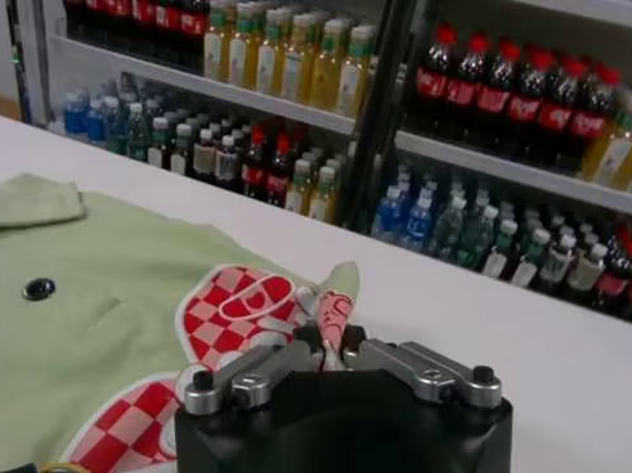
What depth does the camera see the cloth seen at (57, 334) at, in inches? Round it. Around 9 in
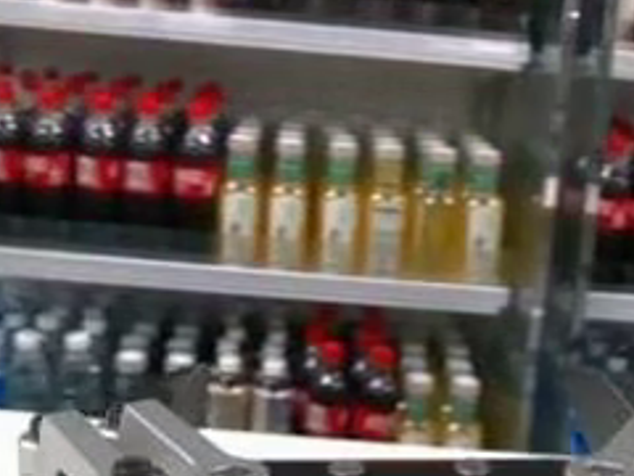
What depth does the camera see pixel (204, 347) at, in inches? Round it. Around 55 in
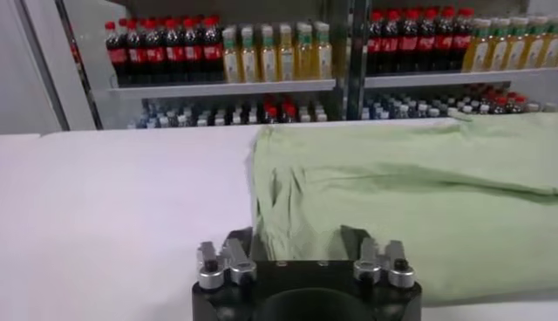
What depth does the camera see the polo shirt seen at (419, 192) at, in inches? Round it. Around 12 in
